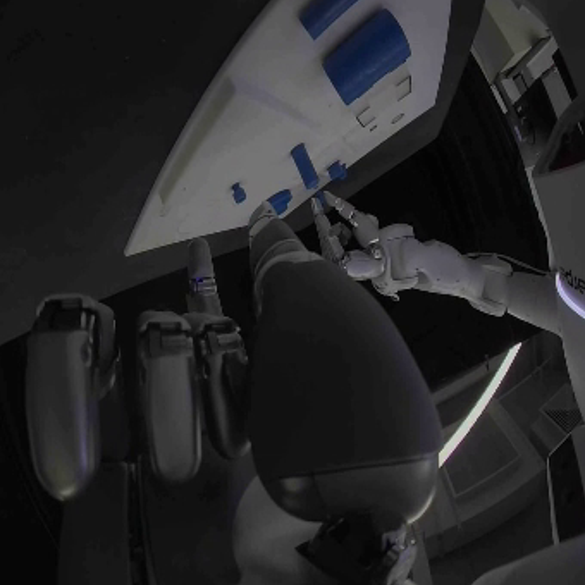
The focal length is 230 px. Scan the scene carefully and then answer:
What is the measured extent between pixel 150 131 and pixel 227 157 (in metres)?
0.069

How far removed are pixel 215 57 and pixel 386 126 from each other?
30.2 cm

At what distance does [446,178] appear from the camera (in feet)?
3.868

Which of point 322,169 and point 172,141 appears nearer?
point 172,141

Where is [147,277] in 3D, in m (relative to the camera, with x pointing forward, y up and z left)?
(0.341, 0.020, 0.245)

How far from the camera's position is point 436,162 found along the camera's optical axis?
1177 mm

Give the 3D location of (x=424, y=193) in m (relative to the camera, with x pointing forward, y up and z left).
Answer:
(1.167, 0.435, -0.753)

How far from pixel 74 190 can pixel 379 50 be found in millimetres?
205

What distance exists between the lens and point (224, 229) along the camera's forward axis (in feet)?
1.196

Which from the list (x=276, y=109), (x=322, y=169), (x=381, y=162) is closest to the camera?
(x=276, y=109)

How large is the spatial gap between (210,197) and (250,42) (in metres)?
0.136

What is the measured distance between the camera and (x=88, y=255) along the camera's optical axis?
17.0cm

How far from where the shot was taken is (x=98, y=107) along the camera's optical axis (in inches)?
2.81

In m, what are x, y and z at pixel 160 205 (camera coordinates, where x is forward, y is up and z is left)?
(0.180, 0.063, 0.116)

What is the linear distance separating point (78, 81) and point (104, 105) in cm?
2.0

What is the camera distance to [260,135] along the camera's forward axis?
0.558ft

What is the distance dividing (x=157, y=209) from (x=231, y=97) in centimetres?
11.4

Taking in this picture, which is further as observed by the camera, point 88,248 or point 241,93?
point 88,248

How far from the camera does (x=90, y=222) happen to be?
136 millimetres

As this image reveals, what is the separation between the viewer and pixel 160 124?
4.33 inches

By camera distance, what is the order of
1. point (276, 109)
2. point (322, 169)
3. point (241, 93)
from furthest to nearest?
point (322, 169)
point (276, 109)
point (241, 93)

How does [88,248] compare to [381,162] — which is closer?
[88,248]

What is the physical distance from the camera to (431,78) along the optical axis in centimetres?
23.2
